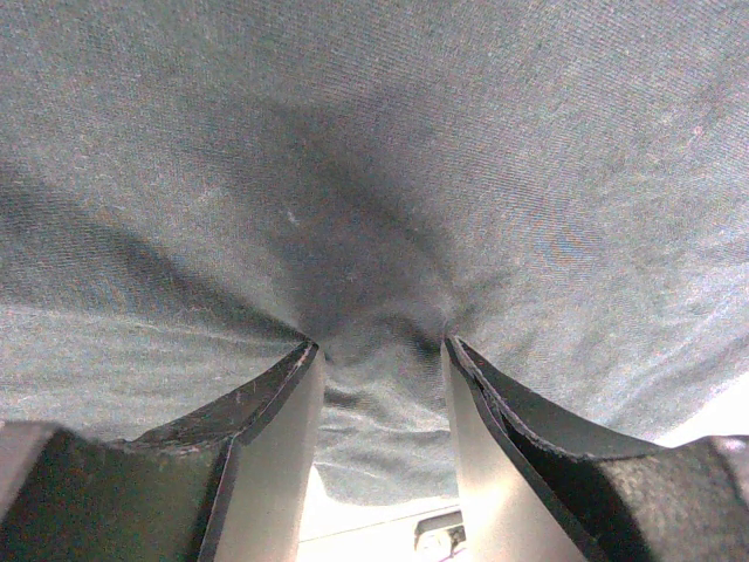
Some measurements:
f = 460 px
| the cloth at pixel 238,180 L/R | Left |
